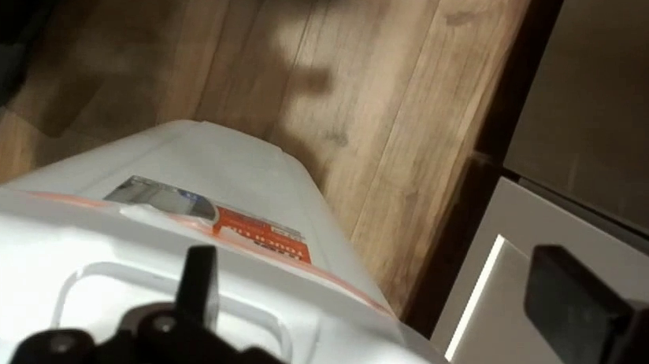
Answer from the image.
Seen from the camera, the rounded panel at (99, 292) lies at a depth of 7.6 inches.
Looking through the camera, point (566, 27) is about 23.8 inches away.
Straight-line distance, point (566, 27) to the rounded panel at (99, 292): 21.7 inches.
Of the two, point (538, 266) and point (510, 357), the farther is point (510, 357).
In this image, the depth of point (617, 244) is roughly 17.3 inches.
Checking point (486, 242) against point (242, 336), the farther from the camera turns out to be point (486, 242).
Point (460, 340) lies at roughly 23.9 inches from the camera.
